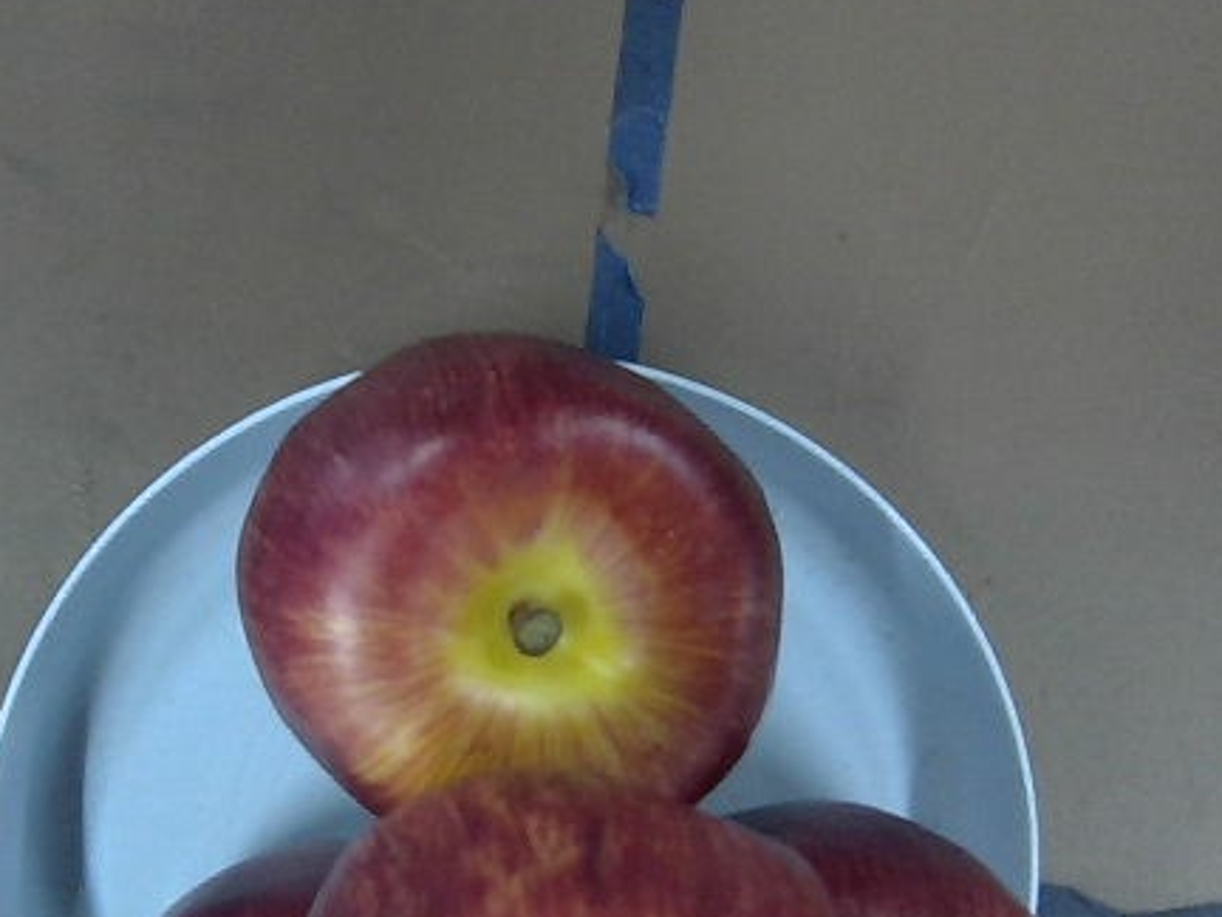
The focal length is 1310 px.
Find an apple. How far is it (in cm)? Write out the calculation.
Position in the image: (510, 561)
Edges: (238, 581), (778, 561)
Size in pixels = √((778 - 238)² + (581 - 561)²) = 540 px
Actual size ≈ 7.4 cm
Depth = focal length × actual size / size in pixels = 1310 × 7.4 / 540 = 18.0 cm
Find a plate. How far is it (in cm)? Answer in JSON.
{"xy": [145, 765], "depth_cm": 23.9}
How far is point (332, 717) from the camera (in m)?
0.17
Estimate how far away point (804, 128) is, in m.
0.23
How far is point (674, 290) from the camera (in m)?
0.23
